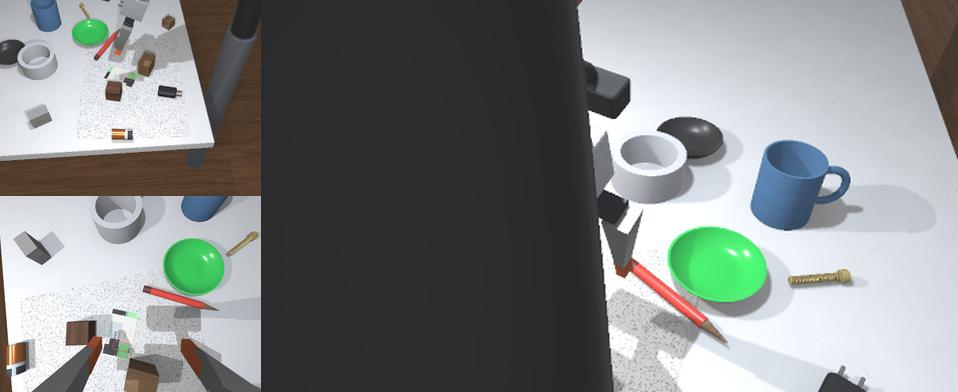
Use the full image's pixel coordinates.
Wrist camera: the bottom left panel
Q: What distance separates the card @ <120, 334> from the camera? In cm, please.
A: 23.3
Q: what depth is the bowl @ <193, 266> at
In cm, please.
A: 24.6
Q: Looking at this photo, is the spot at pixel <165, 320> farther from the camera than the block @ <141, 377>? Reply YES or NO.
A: YES
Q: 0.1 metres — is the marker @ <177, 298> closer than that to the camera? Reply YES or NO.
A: NO
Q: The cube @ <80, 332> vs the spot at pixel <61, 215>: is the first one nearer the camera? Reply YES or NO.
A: YES
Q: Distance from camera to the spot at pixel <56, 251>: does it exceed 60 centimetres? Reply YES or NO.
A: NO
